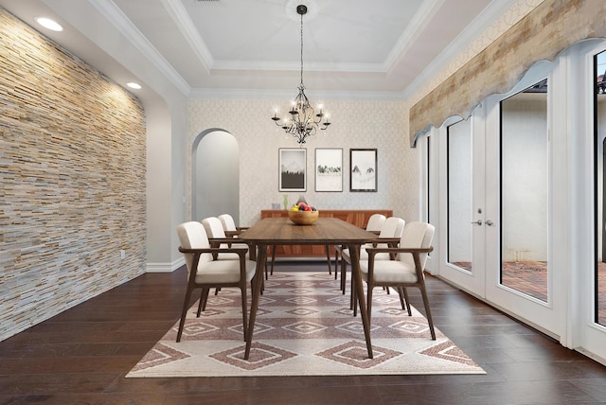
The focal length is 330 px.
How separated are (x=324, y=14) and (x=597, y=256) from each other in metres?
3.28

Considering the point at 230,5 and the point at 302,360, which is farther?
the point at 230,5

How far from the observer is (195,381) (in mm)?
1894

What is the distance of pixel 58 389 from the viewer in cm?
182

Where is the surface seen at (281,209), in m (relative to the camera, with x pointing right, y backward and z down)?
(-0.36, -5.58, 0.12)

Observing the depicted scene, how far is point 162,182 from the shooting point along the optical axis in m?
4.86

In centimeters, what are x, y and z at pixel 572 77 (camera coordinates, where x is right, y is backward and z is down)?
(183, -224, -85)

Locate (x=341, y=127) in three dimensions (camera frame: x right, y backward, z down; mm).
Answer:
(662, -5711, -1300)

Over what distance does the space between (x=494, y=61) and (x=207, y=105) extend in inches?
168

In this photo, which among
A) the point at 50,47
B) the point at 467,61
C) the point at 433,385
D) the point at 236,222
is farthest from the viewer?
the point at 236,222

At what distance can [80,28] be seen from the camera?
2.77 metres

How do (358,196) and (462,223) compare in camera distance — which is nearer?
(462,223)

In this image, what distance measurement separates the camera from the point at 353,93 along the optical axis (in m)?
5.67

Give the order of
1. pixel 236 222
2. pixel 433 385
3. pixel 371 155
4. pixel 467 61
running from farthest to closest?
pixel 236 222 → pixel 371 155 → pixel 467 61 → pixel 433 385

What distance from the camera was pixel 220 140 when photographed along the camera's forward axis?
7.80m

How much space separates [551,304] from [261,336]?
216 cm

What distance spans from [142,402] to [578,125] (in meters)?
3.15

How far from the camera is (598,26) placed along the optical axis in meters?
1.92

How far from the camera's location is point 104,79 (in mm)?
3809

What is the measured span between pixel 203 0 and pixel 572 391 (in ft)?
13.8

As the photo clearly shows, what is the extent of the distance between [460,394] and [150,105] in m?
4.85

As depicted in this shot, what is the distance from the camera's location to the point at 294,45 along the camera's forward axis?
14.1 ft

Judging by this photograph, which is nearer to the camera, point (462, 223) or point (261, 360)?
point (261, 360)
